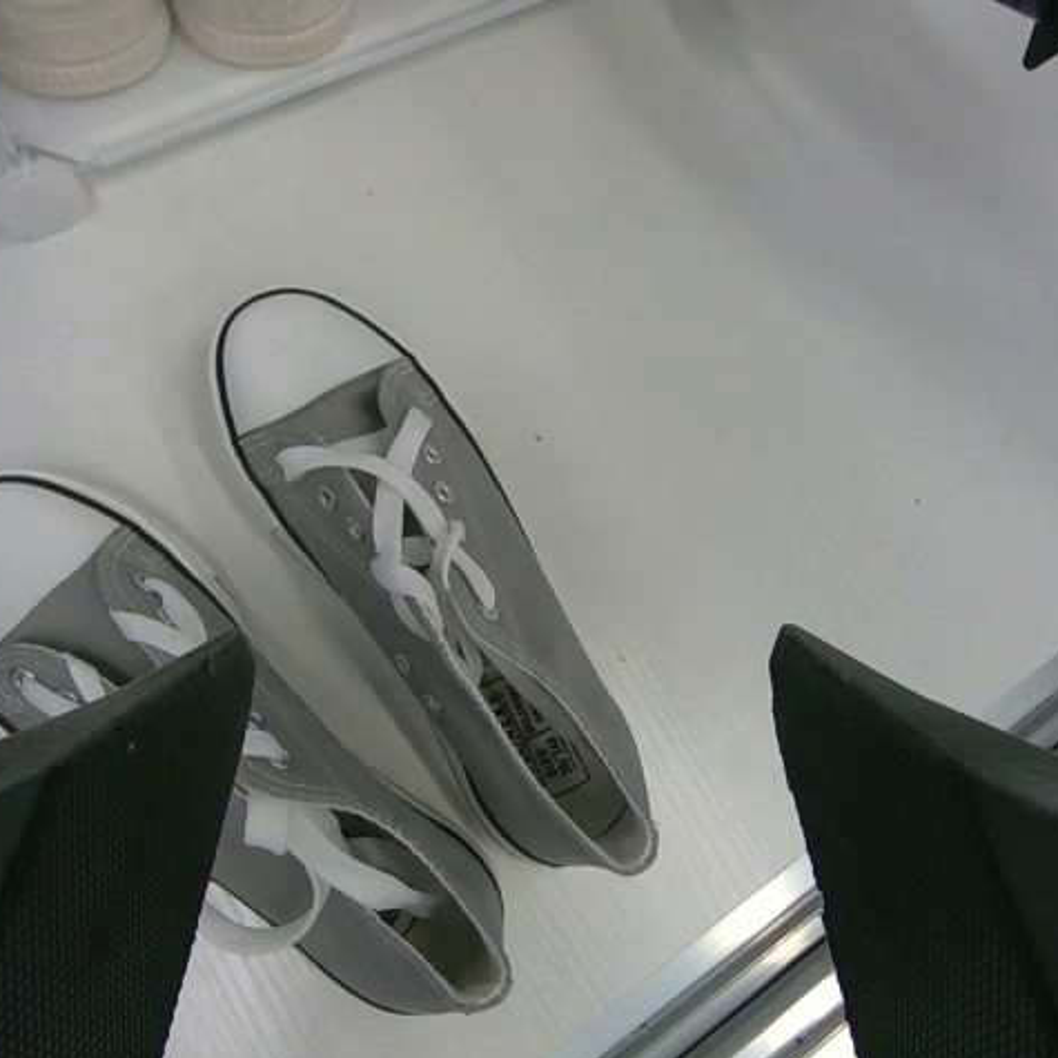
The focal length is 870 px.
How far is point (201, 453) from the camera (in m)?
0.35
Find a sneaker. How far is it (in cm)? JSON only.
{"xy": [221, 38], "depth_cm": 36.8}
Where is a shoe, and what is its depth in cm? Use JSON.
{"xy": [359, 457], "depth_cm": 28.9}
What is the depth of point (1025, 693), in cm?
38.4
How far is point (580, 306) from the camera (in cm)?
39.7
